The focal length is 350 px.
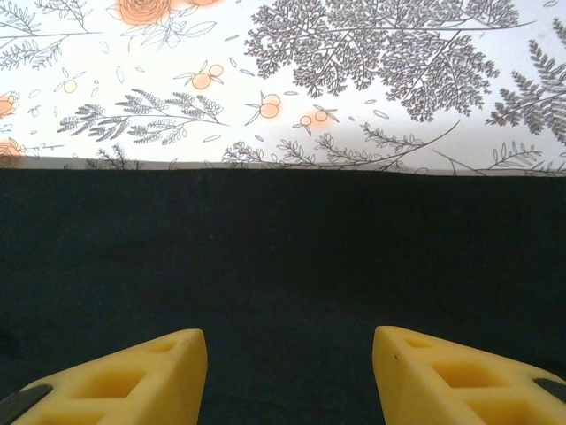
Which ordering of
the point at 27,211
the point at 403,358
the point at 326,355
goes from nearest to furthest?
the point at 403,358, the point at 326,355, the point at 27,211

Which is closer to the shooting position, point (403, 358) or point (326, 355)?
point (403, 358)

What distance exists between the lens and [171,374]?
6.8cm

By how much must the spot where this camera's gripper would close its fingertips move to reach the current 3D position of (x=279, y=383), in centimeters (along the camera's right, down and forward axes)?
(-0.4, 4.7, 7.3)

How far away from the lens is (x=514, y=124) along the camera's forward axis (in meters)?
0.181

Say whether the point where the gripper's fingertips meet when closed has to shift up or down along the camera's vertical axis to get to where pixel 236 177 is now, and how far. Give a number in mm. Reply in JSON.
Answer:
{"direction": "up", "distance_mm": 54}

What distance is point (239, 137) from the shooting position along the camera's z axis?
200 millimetres

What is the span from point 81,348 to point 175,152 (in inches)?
4.65

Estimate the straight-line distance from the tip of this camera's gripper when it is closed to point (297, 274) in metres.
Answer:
0.083

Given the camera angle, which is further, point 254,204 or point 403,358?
point 254,204

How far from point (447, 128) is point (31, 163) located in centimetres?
25.0

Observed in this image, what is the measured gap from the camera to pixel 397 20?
200 millimetres

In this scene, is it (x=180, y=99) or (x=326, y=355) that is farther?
(x=180, y=99)

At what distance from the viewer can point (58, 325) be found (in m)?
0.187

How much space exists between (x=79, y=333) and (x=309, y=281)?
12.8 cm

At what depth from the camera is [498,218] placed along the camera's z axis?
170 millimetres

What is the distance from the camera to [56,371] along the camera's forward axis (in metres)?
0.182

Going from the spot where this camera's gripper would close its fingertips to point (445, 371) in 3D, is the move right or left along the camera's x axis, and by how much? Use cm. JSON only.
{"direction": "right", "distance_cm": 3.2}

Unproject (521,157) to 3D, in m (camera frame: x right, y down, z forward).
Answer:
(0.122, -0.029, 0.177)

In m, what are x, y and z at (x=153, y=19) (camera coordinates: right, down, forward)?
(-0.086, -0.125, 0.223)

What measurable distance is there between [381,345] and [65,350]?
6.97 inches

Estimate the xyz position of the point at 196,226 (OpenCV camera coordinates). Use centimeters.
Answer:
(-4.8, 0.8, 18.8)

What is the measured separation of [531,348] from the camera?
0.157 metres

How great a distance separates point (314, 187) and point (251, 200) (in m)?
0.034

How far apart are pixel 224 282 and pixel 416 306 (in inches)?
3.82

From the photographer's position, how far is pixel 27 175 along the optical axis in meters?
0.199

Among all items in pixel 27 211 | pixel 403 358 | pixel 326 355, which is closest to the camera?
pixel 403 358
